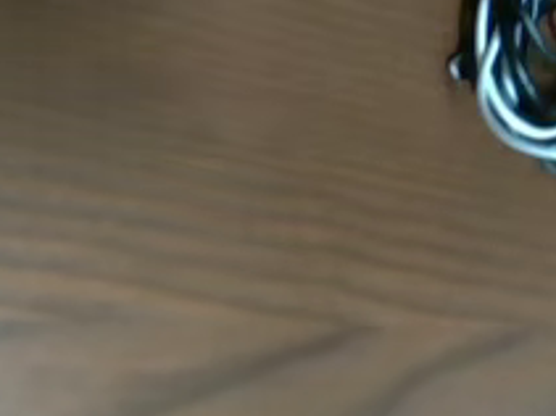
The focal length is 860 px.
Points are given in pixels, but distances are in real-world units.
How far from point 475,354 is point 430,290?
0.035 m

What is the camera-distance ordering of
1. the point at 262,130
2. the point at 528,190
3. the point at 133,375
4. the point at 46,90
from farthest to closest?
the point at 528,190 → the point at 262,130 → the point at 133,375 → the point at 46,90

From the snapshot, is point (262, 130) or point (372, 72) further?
point (372, 72)

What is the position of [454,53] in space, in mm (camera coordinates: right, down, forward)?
(57, -50, 303)

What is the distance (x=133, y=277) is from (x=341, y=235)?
7.5 cm

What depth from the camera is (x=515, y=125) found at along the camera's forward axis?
0.302 metres

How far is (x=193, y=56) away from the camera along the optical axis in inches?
9.65

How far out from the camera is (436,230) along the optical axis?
0.306m

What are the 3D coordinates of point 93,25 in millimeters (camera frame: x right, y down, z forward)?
(-49, -48, 227)

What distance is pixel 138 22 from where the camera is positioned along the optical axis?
0.769 ft

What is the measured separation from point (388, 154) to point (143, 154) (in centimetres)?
9.0

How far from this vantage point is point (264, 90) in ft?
0.853

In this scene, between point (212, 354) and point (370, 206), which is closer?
point (212, 354)

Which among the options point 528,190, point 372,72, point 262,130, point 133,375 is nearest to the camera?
point 133,375

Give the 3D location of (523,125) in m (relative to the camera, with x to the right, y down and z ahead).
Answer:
(0.079, -0.026, 0.303)

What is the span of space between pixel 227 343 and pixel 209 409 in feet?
0.069

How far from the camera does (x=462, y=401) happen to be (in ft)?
1.057

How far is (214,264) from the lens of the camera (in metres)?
0.254

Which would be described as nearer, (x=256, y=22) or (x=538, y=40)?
(x=256, y=22)

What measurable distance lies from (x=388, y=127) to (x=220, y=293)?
81 millimetres

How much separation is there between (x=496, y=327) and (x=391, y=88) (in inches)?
4.02

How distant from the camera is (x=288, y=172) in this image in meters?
0.268

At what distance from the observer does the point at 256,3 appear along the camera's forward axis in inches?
10.11
